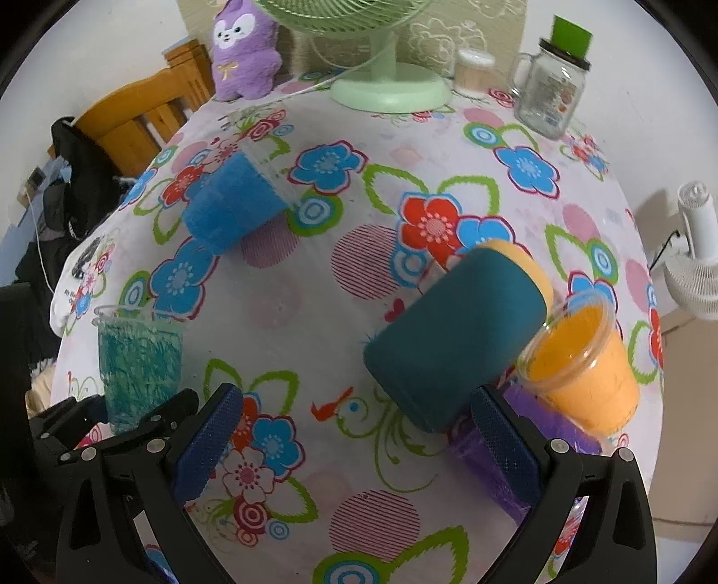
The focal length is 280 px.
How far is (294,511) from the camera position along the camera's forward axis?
5.67 inches

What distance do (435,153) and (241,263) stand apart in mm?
218

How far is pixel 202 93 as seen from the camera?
0.368 metres

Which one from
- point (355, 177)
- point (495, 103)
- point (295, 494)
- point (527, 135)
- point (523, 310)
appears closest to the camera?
point (523, 310)

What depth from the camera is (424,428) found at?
13.1 cm

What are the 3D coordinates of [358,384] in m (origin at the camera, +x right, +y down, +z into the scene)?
(0.001, 0.049, 0.174)

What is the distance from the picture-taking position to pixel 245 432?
0.544 feet

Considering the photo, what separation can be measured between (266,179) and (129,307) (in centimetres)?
19.5

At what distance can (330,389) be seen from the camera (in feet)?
0.570

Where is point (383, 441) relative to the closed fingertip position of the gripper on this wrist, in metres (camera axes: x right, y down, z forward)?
(0.016, 0.047, 0.030)

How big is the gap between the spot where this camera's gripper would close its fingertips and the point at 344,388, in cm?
4.8

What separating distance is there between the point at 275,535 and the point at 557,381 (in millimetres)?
202

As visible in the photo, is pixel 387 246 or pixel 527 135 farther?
pixel 527 135

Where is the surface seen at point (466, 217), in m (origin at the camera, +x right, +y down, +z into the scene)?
(0.093, -0.077, 0.214)

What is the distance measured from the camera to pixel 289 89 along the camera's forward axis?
13.25 inches

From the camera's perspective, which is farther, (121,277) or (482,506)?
(121,277)

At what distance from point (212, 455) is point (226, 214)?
0.164 m

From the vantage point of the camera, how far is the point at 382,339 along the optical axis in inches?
5.60

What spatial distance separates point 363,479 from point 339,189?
232 millimetres

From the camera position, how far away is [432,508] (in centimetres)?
13.9

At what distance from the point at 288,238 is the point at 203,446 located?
178 millimetres

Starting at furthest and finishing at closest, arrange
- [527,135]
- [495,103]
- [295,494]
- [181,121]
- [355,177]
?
1. [181,121]
2. [495,103]
3. [527,135]
4. [355,177]
5. [295,494]

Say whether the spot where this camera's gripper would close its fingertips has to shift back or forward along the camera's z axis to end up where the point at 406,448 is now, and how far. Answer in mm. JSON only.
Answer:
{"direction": "forward", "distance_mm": 27}

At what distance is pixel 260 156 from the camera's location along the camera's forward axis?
0.873ft

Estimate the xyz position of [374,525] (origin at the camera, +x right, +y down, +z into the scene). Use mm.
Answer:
(12, 141, 138)

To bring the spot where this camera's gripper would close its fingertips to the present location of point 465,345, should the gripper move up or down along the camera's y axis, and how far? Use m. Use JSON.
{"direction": "up", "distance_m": 0.018}
